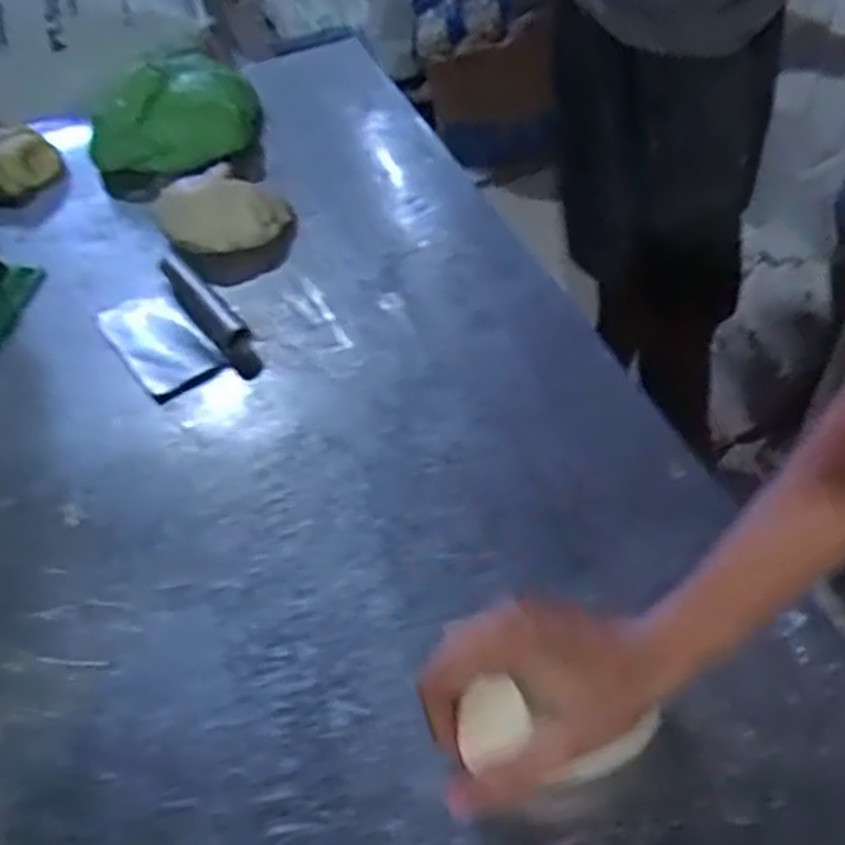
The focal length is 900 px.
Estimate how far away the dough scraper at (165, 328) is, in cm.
74.9
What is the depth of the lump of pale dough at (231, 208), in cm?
84.7
